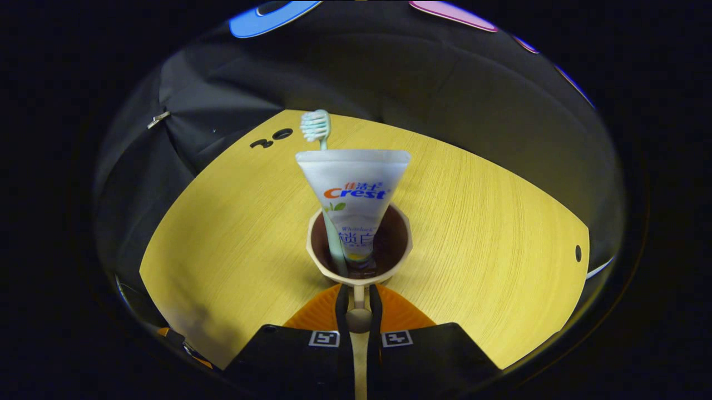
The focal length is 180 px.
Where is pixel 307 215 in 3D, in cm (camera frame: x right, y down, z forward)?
(-7.3, 1.9, 25.8)

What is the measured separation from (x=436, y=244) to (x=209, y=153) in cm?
90.9

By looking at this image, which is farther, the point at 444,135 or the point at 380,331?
the point at 444,135

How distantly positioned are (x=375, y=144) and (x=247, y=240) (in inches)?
12.34

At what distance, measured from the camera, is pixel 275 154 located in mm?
353

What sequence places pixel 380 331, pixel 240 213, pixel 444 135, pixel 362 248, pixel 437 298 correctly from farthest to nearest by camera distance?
pixel 444 135 > pixel 240 213 > pixel 437 298 > pixel 362 248 > pixel 380 331

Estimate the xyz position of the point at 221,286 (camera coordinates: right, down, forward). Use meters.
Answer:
(-0.212, 0.145, 0.189)

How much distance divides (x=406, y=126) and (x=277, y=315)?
46.1 cm

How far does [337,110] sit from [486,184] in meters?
0.406

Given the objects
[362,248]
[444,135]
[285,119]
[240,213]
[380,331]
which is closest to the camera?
[380,331]

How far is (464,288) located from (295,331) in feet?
0.711

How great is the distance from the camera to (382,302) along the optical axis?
0.101m

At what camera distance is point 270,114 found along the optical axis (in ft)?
1.605

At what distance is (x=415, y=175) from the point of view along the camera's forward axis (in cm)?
29.5

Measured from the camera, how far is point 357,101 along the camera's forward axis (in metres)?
0.345

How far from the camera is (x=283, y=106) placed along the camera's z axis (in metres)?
0.467

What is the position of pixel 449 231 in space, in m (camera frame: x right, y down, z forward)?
(0.135, 0.044, 0.232)

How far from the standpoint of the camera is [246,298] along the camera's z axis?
0.182 meters

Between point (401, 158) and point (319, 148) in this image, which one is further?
point (319, 148)

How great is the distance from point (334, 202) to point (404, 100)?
32.6 centimetres

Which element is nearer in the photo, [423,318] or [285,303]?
[423,318]

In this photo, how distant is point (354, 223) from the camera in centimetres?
9.5

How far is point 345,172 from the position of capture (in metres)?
0.074
